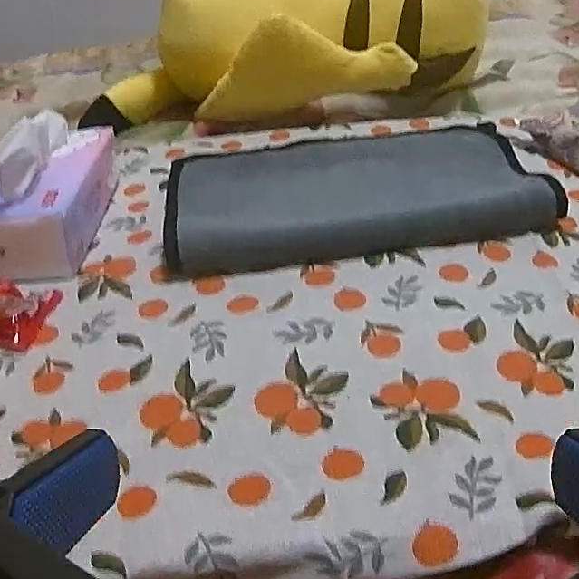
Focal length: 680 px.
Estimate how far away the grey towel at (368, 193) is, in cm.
55.7
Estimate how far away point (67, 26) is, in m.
1.661
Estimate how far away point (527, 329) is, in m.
0.416
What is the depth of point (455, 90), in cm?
80.6
